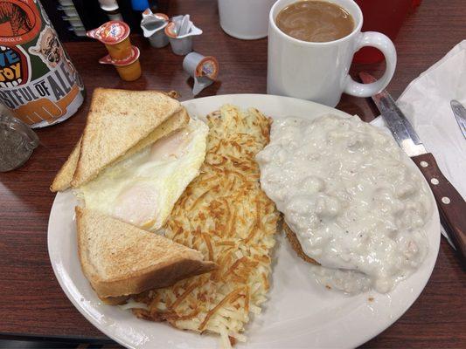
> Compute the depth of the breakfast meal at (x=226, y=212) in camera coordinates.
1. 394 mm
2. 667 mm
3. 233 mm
1.
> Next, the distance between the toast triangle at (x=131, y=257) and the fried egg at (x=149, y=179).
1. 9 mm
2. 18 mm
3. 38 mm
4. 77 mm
4.
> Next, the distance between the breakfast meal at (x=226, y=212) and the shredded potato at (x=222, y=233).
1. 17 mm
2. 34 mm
1.
